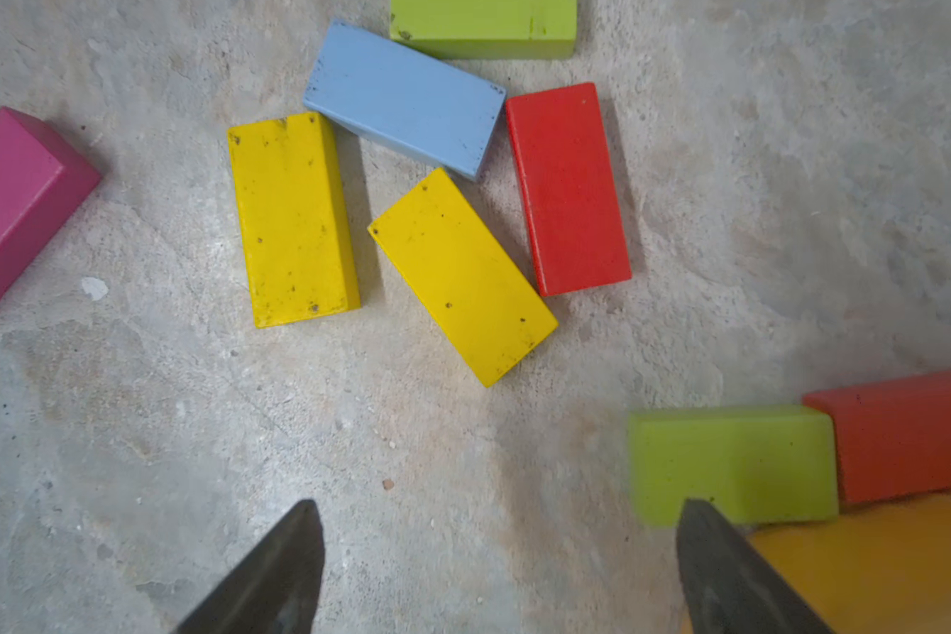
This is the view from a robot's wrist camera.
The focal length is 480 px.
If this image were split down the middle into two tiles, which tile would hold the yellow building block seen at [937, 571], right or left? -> right
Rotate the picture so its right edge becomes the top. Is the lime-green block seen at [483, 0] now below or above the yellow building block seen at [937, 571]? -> below
